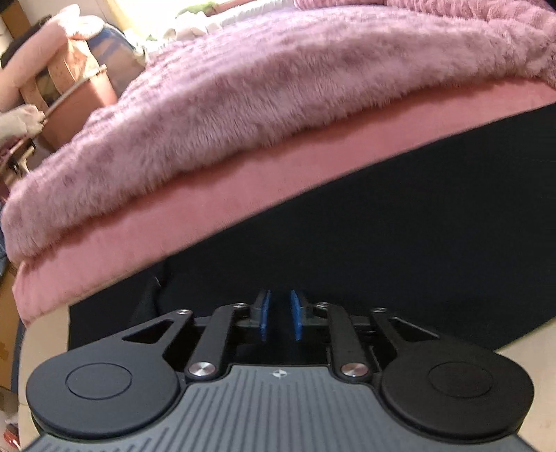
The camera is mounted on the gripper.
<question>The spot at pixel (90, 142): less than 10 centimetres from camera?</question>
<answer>no</answer>
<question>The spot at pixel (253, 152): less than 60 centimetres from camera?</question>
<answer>yes</answer>
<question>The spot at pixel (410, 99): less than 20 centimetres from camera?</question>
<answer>no</answer>
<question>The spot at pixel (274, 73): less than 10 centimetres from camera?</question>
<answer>no</answer>
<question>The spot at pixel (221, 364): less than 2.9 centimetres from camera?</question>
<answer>no</answer>
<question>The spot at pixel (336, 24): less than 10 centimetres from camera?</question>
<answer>no</answer>
